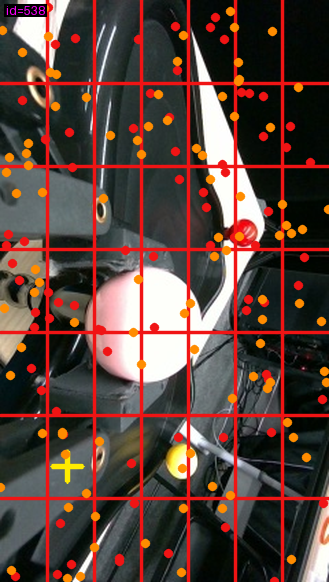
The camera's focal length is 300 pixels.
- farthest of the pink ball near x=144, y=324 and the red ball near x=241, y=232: the red ball
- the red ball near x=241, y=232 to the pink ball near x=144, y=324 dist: 0.3 m
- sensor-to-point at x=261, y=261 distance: 1.6 m
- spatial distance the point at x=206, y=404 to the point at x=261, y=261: 0.9 m
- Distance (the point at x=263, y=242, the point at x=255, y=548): 1.6 m
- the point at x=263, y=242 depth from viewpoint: 1.6 m
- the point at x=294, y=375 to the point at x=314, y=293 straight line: 0.4 m
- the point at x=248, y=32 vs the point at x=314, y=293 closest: the point at x=248, y=32
